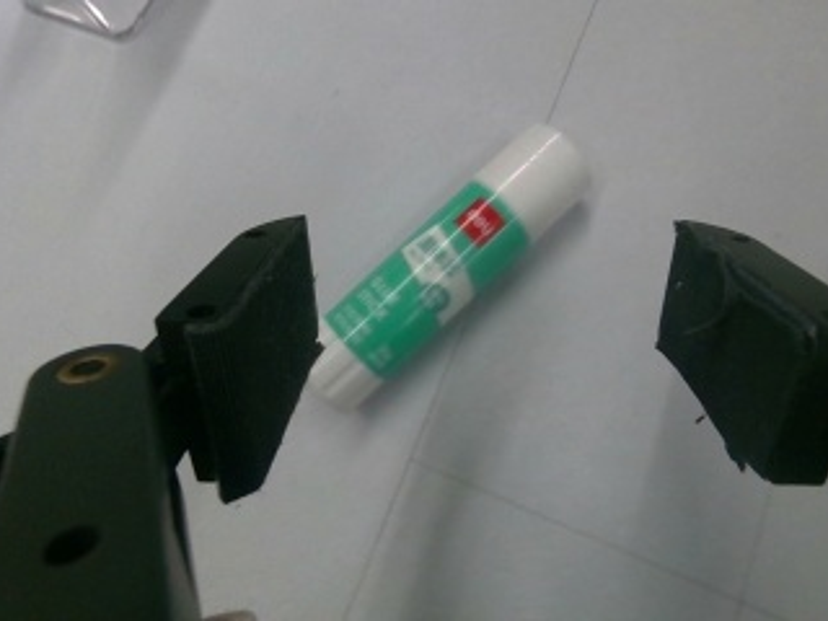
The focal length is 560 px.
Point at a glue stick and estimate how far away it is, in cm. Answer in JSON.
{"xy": [443, 267], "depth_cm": 14.9}
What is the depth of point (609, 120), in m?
0.18
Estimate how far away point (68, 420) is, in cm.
6.5
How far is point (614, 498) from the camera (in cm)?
15.0
